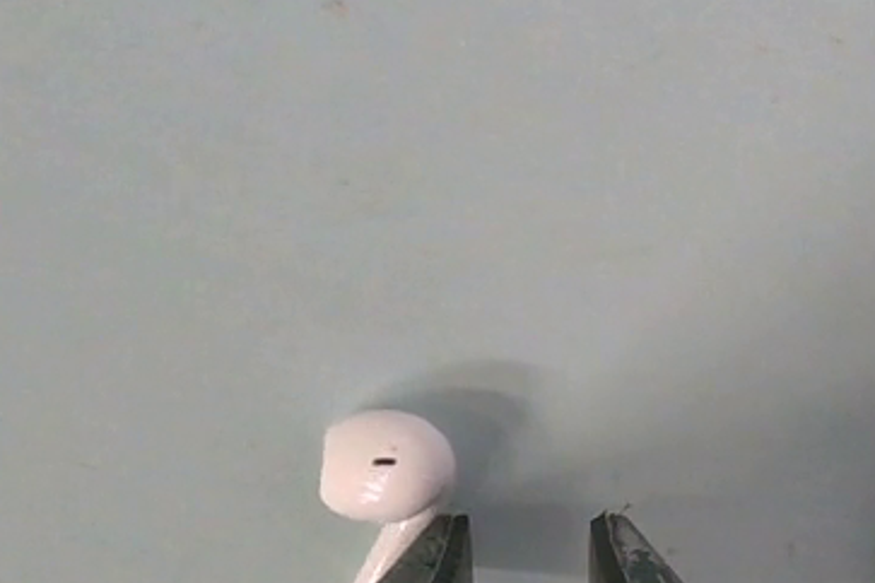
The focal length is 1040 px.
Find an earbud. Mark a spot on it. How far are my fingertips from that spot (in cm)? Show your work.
Where the fingertips would meet: pixel (527, 536), depth ≈ 14.9 cm
Earbud: pixel (384, 483), depth ≈ 14.0 cm
Ahead = object depth - fingertip depth = 14.0 - 14.9 = -0.9 cm
Right of the fingertips ≈ -1.9 cm
Down from the fingertips ≈ -0.8 cm
Distance = √(ahead² + right² + down²) = √((-0.9)² + (-1.9)² + (-0.8)²) = 2.2 cm
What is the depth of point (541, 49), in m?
0.132
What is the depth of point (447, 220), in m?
0.137
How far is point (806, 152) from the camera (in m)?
0.143
